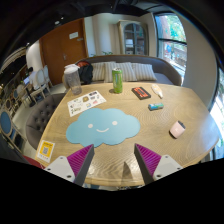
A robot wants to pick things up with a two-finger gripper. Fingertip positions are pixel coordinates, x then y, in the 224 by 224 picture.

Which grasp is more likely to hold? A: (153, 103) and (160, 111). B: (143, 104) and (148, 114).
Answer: A

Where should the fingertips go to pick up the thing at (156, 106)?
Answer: [[147, 105], [151, 111]]

